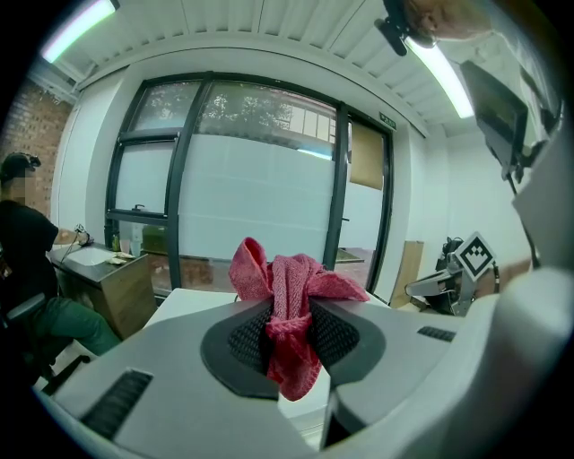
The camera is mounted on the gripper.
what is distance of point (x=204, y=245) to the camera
I'd estimate 1.18 m.
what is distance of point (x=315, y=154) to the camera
I'd estimate 1.34 m.
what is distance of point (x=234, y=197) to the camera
I'd estimate 1.19 m.
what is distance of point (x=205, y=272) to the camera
I'd estimate 1.21 m.
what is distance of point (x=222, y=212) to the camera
I'd estimate 1.19 m.
